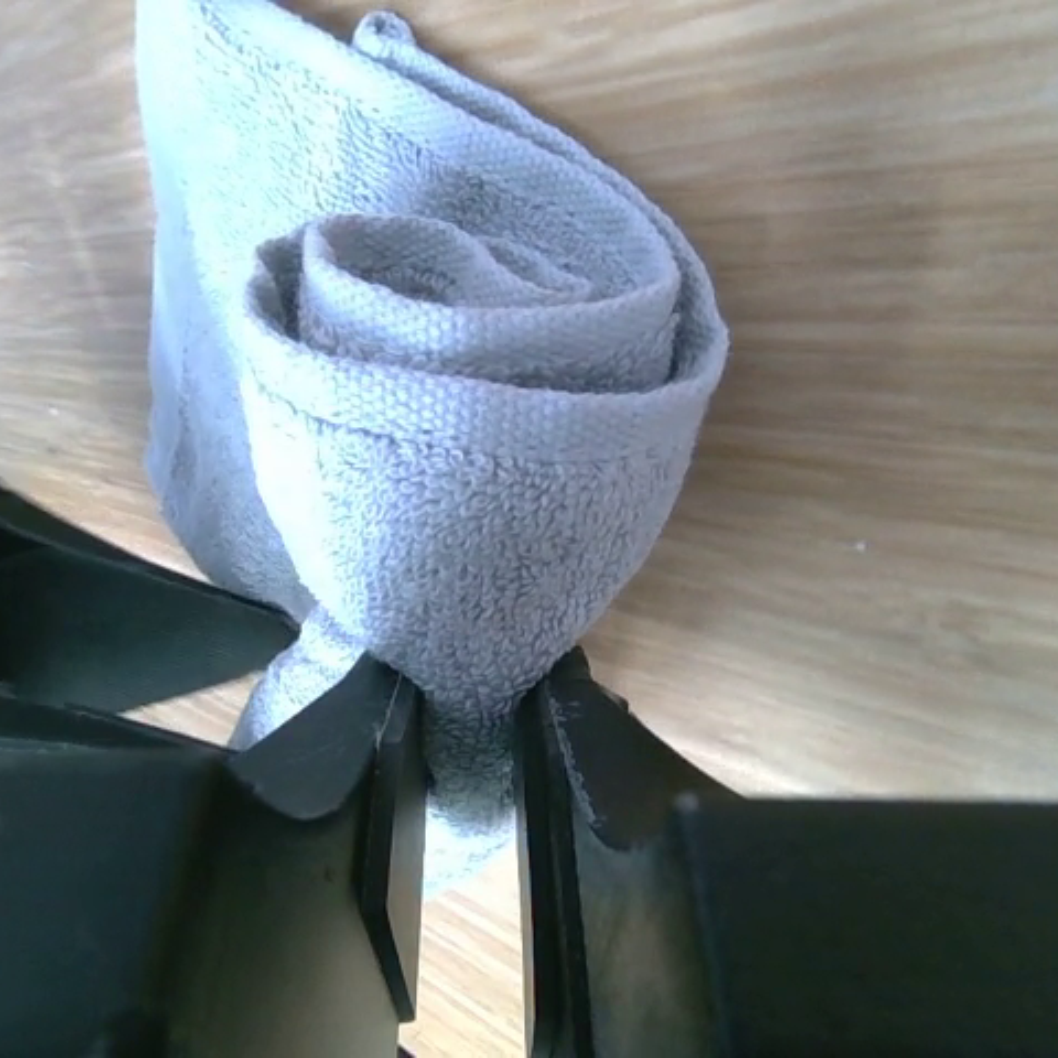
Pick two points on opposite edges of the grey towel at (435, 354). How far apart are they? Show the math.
Physical size ≈ 12.9 cm
Edges: (428, 57), (450, 881)
Size in pixels = √((450 − 428)² + (881 − 57)²) = 824 px
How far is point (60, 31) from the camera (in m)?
0.191
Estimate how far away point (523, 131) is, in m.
0.122
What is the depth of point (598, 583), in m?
0.106
